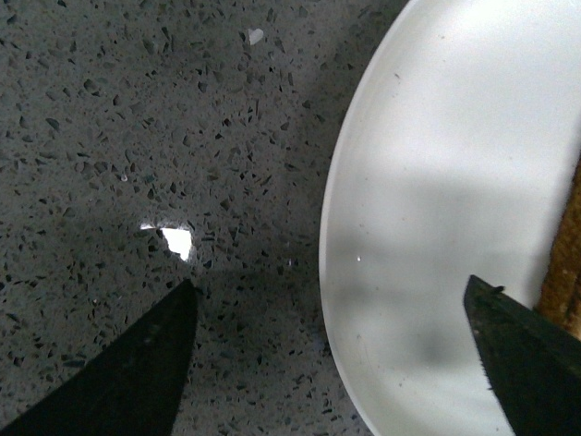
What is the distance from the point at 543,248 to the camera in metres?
0.118

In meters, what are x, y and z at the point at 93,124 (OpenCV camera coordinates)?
(-0.049, -0.023, 0.091)

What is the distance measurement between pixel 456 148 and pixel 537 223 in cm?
3.8

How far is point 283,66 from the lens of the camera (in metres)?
0.098

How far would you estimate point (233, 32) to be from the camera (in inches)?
3.73

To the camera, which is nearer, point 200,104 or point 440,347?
point 200,104

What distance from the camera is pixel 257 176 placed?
10.1 centimetres

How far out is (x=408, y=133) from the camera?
105 mm

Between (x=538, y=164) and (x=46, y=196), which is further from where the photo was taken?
(x=538, y=164)

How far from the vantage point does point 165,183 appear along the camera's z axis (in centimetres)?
9.6

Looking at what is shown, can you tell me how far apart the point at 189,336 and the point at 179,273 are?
0.017m

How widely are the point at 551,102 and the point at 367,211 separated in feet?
0.218

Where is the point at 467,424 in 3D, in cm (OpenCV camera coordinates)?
(5.9, 6.9, 12.1)

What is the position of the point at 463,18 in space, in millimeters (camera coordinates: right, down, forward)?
(48, -55, 102)

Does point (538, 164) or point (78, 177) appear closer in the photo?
point (78, 177)

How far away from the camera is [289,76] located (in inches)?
3.89

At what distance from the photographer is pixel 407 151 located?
0.106m

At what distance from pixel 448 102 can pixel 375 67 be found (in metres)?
0.029

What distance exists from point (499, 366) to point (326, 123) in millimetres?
74

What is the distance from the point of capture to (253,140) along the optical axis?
0.325 ft

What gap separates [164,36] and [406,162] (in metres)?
0.072
